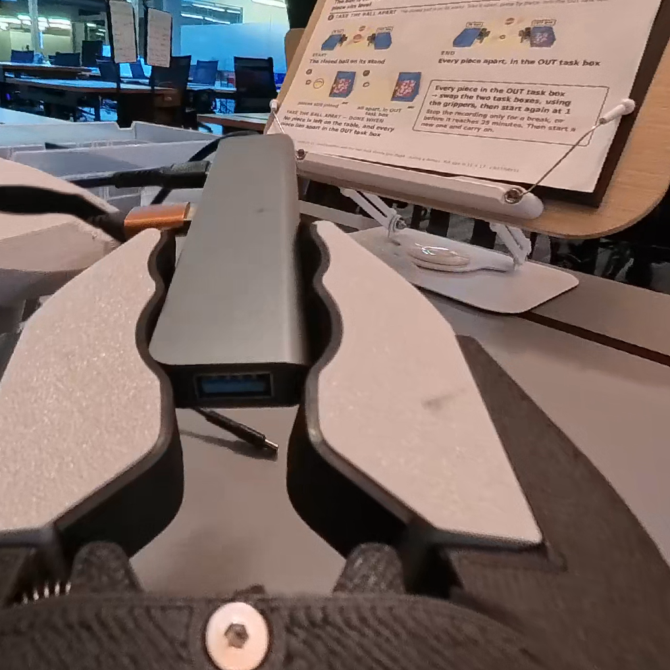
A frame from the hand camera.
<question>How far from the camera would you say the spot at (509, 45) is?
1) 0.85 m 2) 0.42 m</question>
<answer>2</answer>
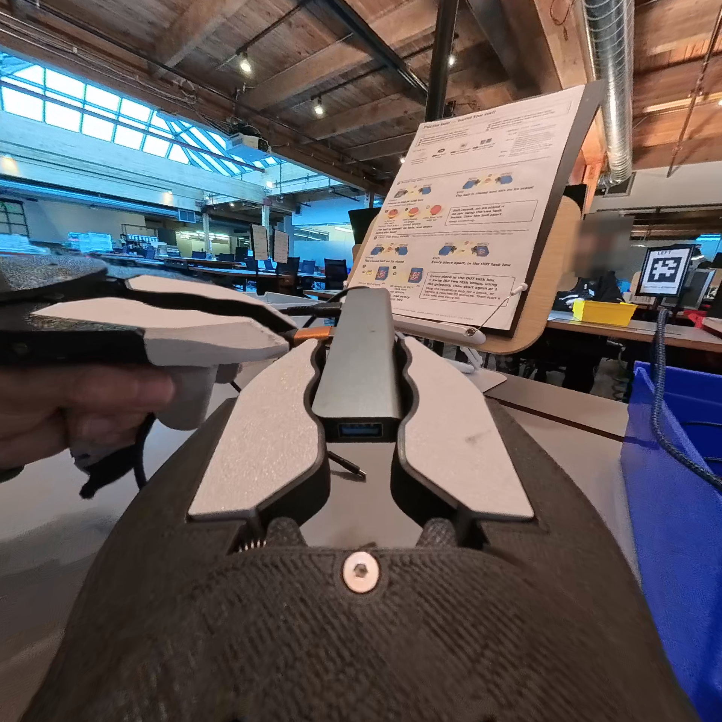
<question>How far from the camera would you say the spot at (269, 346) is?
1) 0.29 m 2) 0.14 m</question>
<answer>2</answer>
